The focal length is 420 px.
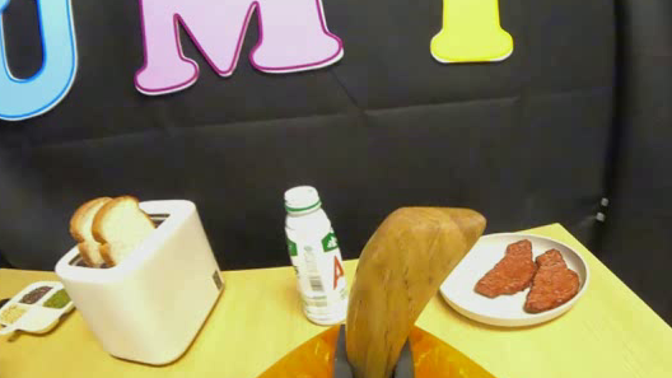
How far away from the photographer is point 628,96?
2.172 feet

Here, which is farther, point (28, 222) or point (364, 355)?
point (28, 222)

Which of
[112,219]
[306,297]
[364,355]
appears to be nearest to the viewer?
[364,355]

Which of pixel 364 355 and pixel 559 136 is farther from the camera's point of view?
pixel 559 136

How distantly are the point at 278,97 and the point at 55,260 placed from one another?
2.070 ft

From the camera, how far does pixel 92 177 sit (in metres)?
0.678

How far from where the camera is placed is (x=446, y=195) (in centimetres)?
74.7

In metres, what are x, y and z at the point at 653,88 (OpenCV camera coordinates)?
(0.623, -0.207, 0.602)

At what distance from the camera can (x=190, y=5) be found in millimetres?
588

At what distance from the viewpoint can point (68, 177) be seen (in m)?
0.672

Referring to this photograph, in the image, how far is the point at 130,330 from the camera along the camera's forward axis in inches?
16.15

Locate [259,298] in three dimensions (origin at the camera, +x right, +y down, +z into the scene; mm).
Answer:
(-115, 185, 580)

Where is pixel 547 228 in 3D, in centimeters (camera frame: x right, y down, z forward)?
(35.7, 8.5, 62.7)

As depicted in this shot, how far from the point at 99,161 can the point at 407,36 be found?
611 millimetres

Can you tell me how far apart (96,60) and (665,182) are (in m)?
1.107

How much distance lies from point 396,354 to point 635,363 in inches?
15.03

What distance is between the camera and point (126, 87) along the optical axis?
0.627 meters

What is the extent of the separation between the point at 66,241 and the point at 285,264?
0.469 metres

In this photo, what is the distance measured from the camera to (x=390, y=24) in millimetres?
624

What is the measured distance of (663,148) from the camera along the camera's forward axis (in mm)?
610

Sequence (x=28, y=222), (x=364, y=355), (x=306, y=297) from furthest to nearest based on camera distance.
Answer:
(x=28, y=222), (x=306, y=297), (x=364, y=355)

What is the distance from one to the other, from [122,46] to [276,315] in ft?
1.810
